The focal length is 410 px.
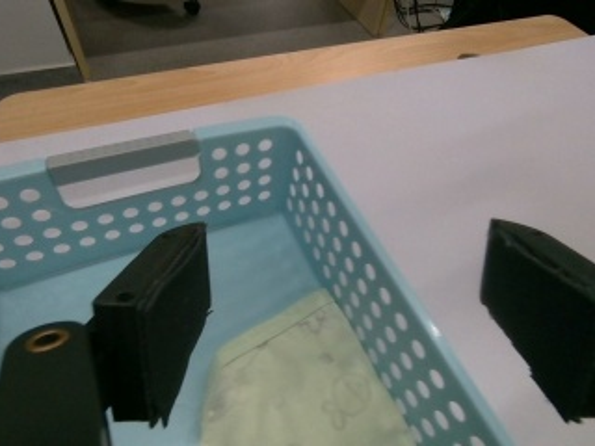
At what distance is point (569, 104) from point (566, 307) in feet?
1.606

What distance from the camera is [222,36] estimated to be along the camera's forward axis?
1.507 m

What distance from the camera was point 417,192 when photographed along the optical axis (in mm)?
345

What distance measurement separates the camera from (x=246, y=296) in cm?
26.7

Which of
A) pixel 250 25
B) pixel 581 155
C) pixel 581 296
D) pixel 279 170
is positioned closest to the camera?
pixel 581 296

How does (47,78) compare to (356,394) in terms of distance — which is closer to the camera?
(356,394)

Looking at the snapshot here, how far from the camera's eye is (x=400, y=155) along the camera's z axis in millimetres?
371

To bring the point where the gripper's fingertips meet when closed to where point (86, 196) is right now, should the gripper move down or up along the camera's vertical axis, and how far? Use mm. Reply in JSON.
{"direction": "up", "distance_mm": 27}

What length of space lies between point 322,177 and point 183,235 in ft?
0.504

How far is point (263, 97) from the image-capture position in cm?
39.6

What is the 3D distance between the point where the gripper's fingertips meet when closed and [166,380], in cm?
5.8

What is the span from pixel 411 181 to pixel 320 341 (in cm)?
17.8

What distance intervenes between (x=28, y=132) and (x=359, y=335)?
335 millimetres

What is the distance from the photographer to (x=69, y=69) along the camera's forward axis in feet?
4.066

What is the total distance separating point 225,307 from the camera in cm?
26.0

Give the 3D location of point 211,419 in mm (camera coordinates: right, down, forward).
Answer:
(-44, 100, 206)

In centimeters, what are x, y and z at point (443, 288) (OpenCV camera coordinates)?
(10.6, 4.8, 29.0)

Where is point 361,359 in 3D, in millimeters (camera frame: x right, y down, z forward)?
(38, 80, 235)

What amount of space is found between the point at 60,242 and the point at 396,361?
0.207 meters

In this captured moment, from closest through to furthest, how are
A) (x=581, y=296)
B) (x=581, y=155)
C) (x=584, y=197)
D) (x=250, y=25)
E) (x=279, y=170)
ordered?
(x=581, y=296) → (x=279, y=170) → (x=584, y=197) → (x=581, y=155) → (x=250, y=25)

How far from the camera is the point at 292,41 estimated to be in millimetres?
1540

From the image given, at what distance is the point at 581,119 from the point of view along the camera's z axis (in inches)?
17.29

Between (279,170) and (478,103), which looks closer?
(279,170)

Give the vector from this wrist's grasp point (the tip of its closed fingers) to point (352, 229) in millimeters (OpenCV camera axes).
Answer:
(18, -4, 104)

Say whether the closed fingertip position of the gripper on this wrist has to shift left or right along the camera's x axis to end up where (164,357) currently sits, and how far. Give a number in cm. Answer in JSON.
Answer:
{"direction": "left", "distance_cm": 3.5}

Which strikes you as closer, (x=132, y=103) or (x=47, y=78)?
(x=132, y=103)

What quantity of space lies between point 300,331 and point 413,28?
1710mm
